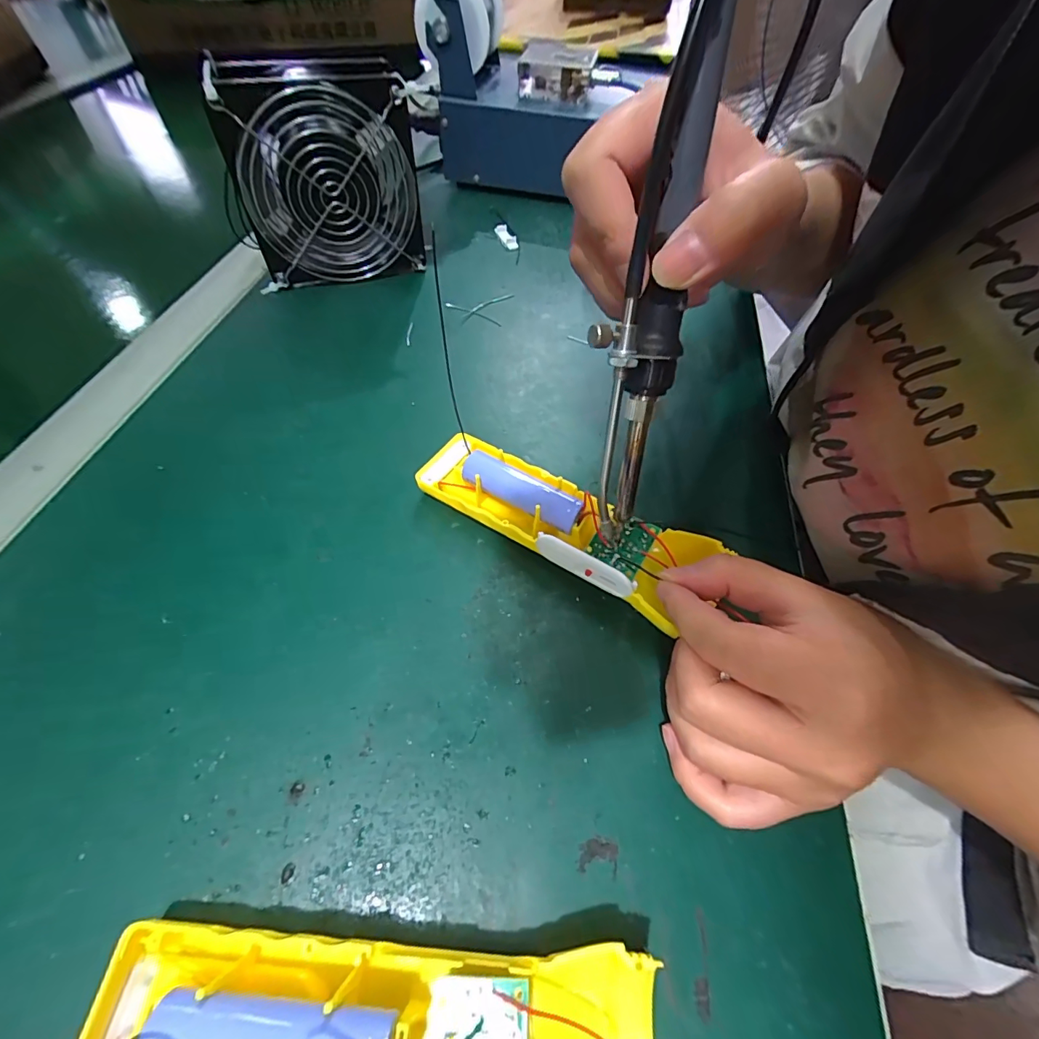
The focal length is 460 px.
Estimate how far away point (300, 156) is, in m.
0.31
